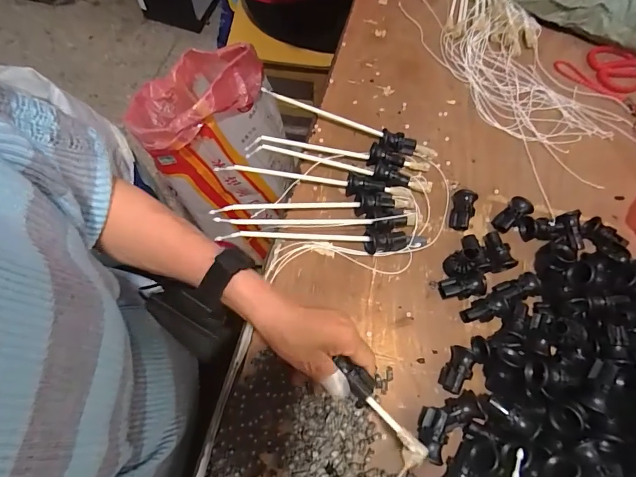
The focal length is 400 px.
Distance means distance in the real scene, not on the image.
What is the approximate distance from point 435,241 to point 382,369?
168 mm

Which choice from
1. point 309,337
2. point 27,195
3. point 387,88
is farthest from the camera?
point 387,88

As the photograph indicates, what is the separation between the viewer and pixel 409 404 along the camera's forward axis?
41.2cm

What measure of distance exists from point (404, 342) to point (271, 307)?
17.9 cm

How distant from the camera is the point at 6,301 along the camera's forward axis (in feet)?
0.634

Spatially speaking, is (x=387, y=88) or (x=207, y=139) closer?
(x=387, y=88)

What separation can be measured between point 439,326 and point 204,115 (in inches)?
20.03

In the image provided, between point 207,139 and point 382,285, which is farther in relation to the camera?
point 207,139

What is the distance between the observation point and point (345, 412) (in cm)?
40.0

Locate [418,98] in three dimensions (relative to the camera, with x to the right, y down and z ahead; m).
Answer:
(0.147, -0.202, 0.572)

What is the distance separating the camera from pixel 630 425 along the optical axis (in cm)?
37.1

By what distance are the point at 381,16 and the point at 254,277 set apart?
1.722ft

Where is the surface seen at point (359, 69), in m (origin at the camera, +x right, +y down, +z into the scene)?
(0.062, -0.252, 0.589)

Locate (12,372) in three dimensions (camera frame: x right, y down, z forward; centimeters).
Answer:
(-14.5, 6.4, 19.0)

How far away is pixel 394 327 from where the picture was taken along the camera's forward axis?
442mm

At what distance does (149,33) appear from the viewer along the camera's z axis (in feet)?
4.801

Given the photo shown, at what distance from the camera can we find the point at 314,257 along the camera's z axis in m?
0.466

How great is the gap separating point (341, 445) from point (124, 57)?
1.506 meters

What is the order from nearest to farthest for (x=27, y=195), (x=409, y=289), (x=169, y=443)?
1. (x=27, y=195)
2. (x=169, y=443)
3. (x=409, y=289)

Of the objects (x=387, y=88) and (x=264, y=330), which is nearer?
(x=264, y=330)

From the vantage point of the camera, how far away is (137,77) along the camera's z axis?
4.440 feet

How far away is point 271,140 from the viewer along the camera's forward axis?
0.504 metres

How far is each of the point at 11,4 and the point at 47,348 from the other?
71.56 inches
